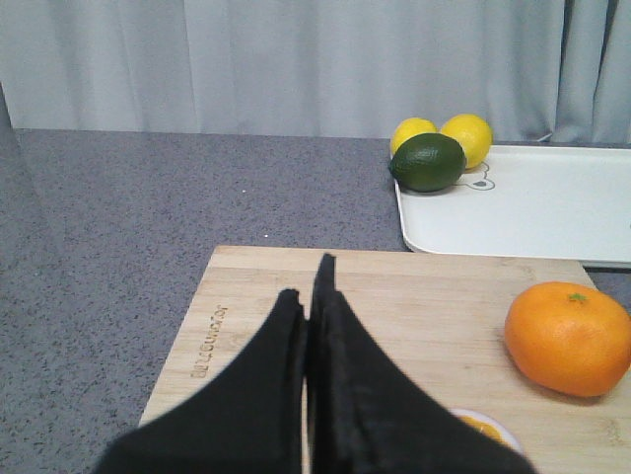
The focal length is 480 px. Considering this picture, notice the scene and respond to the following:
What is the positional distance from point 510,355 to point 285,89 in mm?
489

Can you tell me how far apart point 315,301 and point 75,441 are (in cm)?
25.0

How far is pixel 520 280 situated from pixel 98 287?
360 millimetres

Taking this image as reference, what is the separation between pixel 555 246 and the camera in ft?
1.559

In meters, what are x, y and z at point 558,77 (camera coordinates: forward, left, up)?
(0.661, -0.328, 0.186)

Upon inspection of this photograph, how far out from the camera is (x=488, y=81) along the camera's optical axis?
0.677m

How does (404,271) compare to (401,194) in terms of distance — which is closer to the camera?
(404,271)

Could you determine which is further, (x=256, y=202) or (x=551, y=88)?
(x=551, y=88)

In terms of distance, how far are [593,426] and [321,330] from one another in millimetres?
266

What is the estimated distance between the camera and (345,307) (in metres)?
0.109

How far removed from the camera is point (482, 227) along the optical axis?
19.85 inches

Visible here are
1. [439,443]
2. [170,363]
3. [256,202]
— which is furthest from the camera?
[256,202]

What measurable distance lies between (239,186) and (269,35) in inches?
8.79

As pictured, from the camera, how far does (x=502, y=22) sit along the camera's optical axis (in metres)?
0.637

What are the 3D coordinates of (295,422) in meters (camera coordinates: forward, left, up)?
(0.081, 0.004, -0.034)

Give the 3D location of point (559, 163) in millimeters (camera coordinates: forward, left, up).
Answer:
(642, -320, 68)

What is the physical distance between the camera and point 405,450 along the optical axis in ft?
0.195

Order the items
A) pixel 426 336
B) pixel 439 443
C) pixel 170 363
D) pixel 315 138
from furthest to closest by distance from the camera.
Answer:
pixel 315 138, pixel 426 336, pixel 170 363, pixel 439 443

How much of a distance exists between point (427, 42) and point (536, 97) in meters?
0.175

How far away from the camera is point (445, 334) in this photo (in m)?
0.354

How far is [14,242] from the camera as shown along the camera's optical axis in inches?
19.03

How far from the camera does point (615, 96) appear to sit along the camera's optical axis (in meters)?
0.679

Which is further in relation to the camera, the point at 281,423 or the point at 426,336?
the point at 426,336
